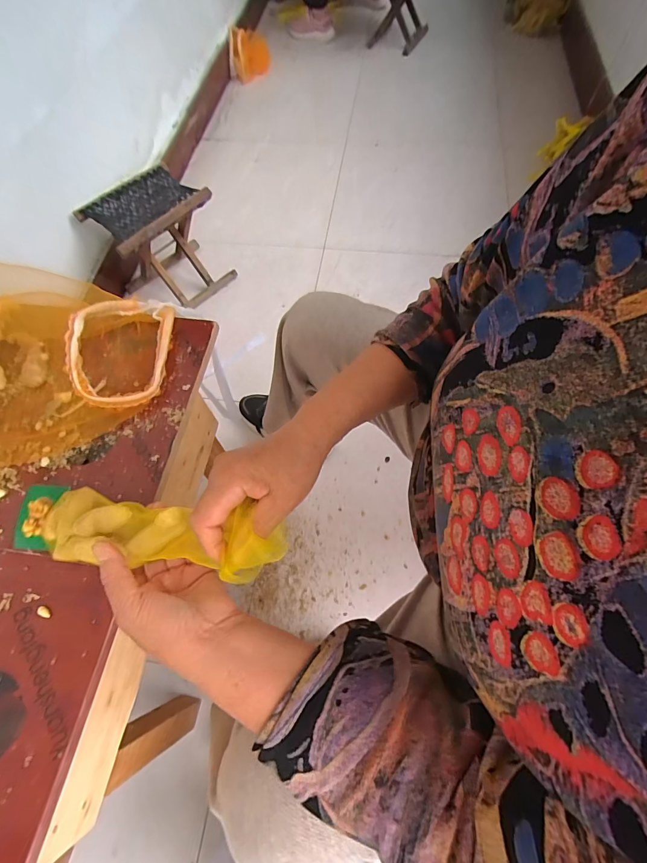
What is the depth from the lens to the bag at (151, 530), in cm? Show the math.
Edges: (19, 521), (287, 549)
Actual size across the line of sight ≈ 23.2 cm
Size in the image = √((287 - 19)² + (549 - 521)²) = 269 px
Focal length ≈ 370 px
Depth = focal length · actual size / size in the image = 370 · 23.2 / 269 = 31.9 cm
